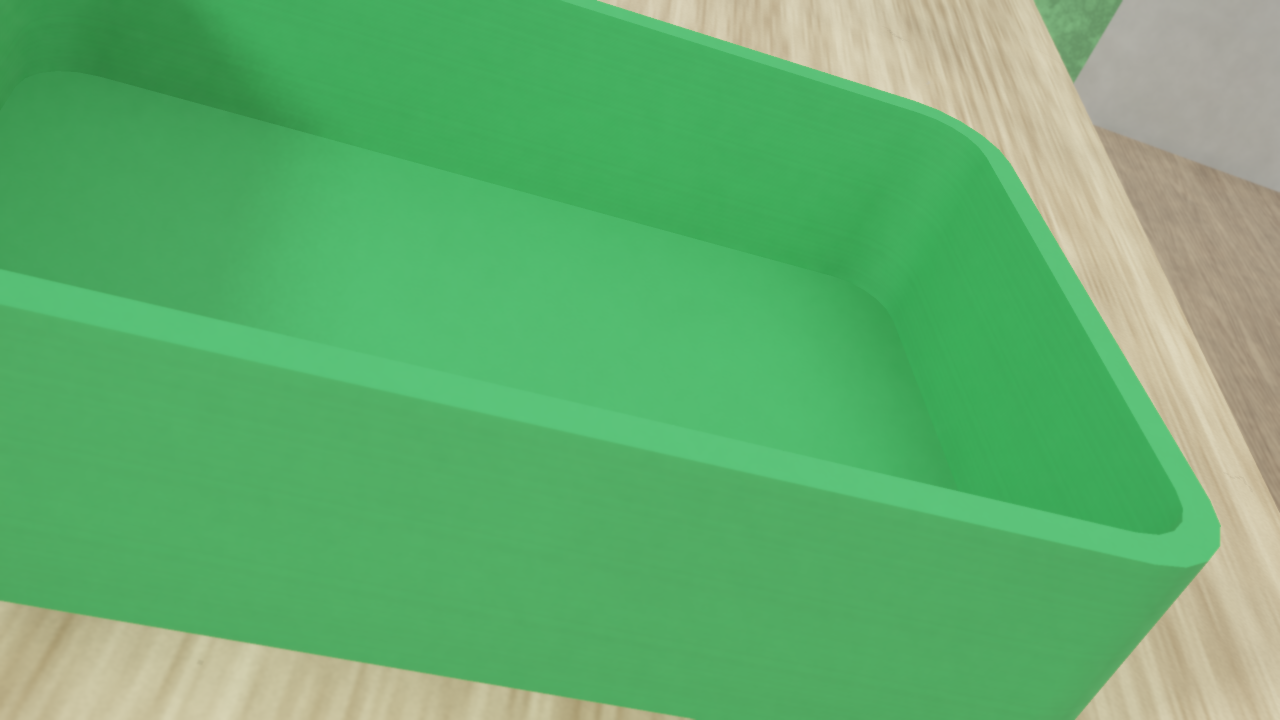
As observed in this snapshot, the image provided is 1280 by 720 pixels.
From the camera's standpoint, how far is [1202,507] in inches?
7.48

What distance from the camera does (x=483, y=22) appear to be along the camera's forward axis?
254 millimetres

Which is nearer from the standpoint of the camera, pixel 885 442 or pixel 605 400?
pixel 605 400

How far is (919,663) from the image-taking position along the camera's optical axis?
0.600 feet

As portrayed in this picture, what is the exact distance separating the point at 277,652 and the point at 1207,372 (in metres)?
0.246

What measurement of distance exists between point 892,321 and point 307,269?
0.125m

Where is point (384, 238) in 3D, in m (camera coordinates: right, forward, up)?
(-0.046, 0.246, 0.022)

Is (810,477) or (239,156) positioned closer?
(810,477)

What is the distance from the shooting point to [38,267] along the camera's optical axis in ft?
0.679

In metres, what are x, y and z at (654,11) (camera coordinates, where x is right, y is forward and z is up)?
(0.004, 0.391, 0.100)

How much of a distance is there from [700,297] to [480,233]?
0.148 feet

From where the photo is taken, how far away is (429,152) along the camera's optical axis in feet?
0.885

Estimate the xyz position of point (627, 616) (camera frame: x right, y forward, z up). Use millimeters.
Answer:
(-2, 173, -33)

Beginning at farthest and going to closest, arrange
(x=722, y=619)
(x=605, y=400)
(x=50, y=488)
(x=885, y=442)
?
(x=885, y=442) → (x=605, y=400) → (x=722, y=619) → (x=50, y=488)

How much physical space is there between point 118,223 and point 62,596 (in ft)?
0.261

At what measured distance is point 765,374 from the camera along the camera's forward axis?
255 millimetres

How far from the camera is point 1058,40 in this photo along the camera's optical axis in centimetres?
138.9

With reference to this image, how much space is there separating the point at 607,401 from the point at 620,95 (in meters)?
0.068

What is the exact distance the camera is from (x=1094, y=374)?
0.216 meters

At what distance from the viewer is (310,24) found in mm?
252

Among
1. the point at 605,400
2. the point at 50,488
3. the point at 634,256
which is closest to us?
the point at 50,488

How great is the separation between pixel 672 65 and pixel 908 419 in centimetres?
8.2
